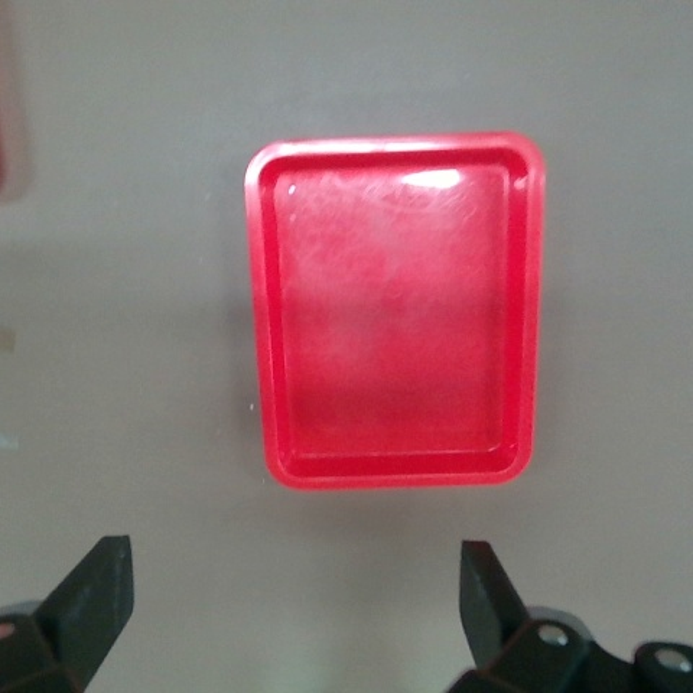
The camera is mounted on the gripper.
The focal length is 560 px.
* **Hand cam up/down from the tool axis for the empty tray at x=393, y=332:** up
